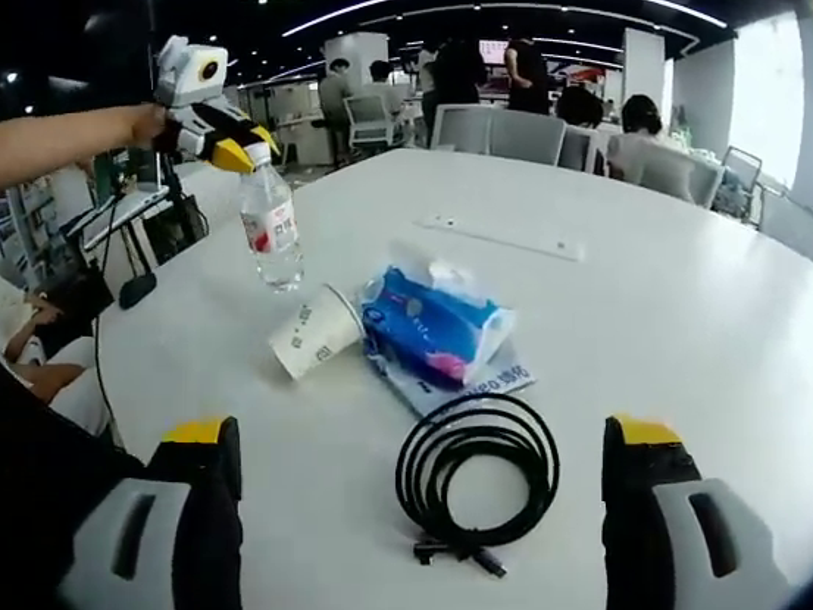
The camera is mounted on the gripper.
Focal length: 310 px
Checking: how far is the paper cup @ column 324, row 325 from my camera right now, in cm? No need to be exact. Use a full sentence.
The estimated depth of the paper cup @ column 324, row 325 from the camera is 28 centimetres.

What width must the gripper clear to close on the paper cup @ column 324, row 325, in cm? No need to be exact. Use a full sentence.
From the image, the width of the paper cup @ column 324, row 325 is estimated at 6 centimetres.

